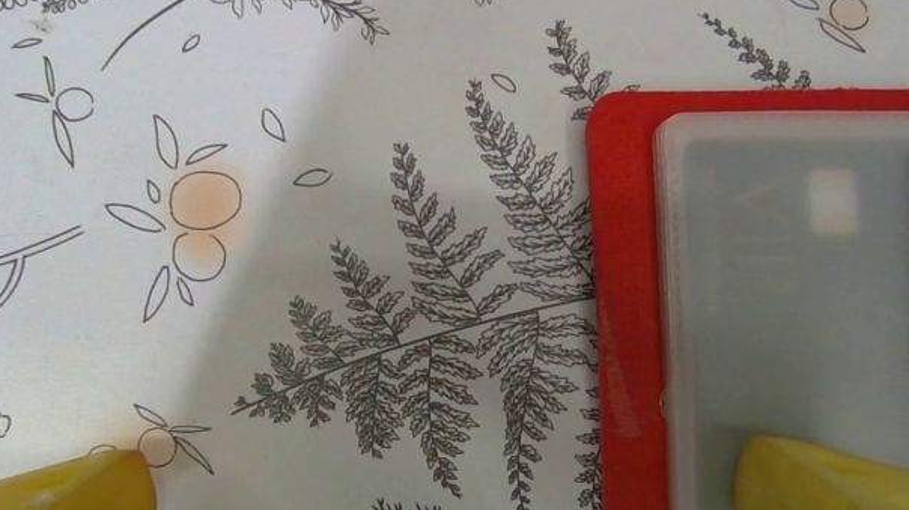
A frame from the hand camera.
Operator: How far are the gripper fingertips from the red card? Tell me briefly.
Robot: Approximately 6.9 centimetres.
